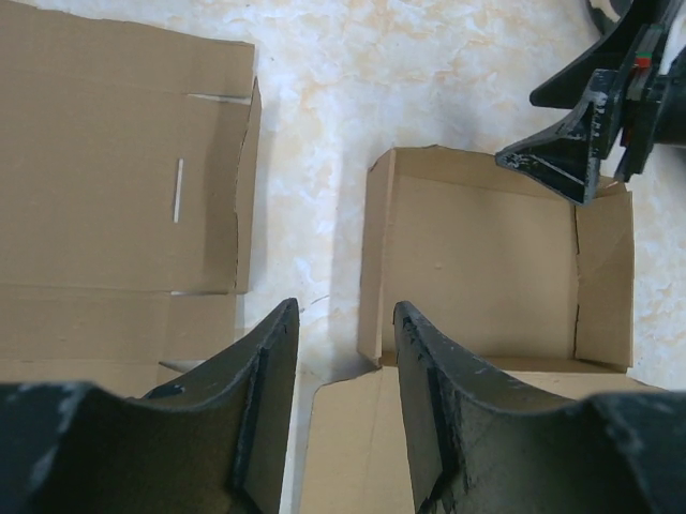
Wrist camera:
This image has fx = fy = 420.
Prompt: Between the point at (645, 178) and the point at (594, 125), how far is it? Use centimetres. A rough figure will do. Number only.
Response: 36

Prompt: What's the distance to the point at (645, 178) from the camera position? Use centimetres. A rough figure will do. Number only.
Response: 52

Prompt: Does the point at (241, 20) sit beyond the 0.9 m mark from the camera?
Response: no

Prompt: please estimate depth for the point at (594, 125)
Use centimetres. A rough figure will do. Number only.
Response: 24

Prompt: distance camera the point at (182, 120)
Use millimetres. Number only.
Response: 380

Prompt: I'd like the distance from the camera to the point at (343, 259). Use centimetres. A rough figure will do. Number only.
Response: 40

